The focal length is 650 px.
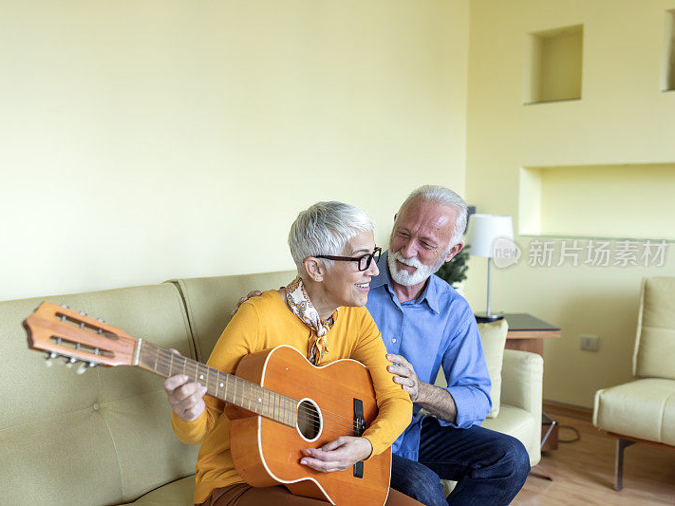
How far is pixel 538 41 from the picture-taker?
14.7 ft

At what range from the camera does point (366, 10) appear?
3633 millimetres

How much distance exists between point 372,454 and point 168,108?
160 cm

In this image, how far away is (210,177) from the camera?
2.75 meters

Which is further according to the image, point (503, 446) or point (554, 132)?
point (554, 132)

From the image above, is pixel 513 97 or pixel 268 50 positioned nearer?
pixel 268 50

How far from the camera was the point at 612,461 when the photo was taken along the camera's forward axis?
3.44 meters

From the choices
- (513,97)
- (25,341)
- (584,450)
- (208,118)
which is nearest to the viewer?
(25,341)

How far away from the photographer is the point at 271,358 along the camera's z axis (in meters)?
1.54

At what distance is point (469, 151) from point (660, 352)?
1.89m

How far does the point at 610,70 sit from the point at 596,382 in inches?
76.4

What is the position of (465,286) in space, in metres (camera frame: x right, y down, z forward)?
(0.93, 0.24, 4.72)

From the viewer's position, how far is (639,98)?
3.90m

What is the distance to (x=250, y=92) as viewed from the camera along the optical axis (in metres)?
2.92

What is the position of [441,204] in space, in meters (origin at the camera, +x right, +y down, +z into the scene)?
(0.35, -0.16, 2.20)

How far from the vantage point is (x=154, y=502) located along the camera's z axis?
1.79 metres

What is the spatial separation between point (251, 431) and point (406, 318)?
84cm

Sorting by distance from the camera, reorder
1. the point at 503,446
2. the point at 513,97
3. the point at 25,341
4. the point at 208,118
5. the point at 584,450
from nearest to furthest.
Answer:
the point at 25,341
the point at 503,446
the point at 208,118
the point at 584,450
the point at 513,97

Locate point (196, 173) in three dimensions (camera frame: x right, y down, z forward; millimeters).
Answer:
(-584, -332, 2687)

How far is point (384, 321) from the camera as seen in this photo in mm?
2156

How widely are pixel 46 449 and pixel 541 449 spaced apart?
272 centimetres

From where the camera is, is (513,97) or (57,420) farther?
(513,97)

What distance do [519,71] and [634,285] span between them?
1569 mm
